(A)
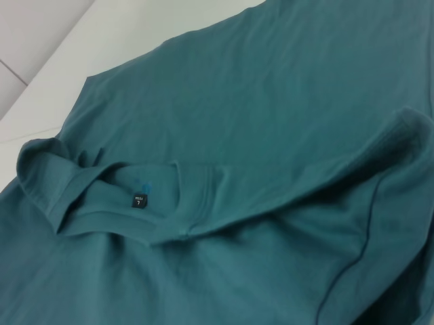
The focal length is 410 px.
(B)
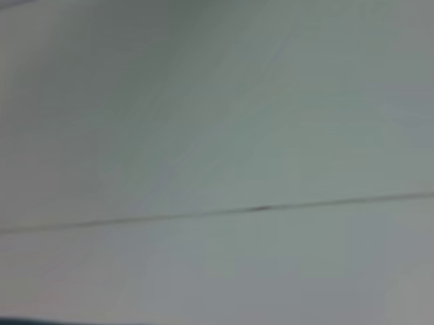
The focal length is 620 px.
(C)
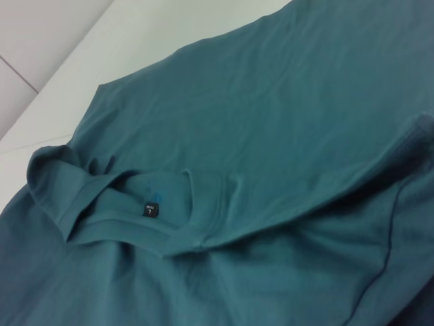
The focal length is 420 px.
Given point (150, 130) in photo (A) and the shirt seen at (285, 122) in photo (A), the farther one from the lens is point (150, 130) in photo (A).
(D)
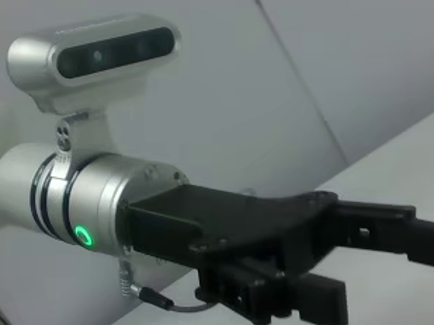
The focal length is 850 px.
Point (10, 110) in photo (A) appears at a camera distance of 0.87 metres.
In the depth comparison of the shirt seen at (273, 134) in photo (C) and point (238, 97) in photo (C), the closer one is the shirt seen at (273, 134) in photo (C).
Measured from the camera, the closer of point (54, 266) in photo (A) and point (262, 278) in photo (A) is point (262, 278) in photo (A).
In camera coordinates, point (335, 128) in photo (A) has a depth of 0.32 metres.
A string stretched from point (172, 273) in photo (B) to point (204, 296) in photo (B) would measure 0.04 metres.
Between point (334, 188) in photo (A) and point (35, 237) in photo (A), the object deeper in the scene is point (35, 237) in photo (A).
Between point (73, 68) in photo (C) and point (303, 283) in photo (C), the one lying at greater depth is point (73, 68) in photo (C).
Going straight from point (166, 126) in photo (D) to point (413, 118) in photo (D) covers 0.28 metres.
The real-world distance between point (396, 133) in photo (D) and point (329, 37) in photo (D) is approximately 0.13 metres.
